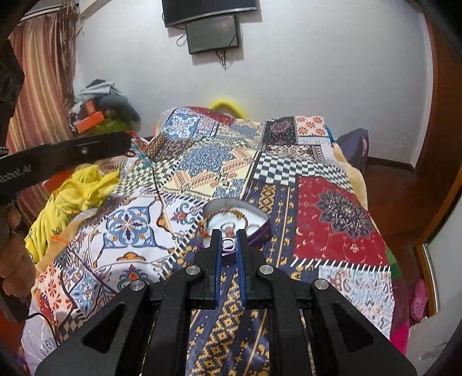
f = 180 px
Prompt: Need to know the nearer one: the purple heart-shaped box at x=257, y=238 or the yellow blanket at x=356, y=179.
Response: The purple heart-shaped box is nearer the lens.

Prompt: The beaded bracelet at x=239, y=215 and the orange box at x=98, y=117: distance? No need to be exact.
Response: I'd say 162 centimetres.

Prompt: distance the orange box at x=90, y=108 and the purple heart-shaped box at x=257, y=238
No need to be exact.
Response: approx 170 centimetres

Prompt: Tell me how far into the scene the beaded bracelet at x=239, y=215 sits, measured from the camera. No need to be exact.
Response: It's about 25 centimetres away.

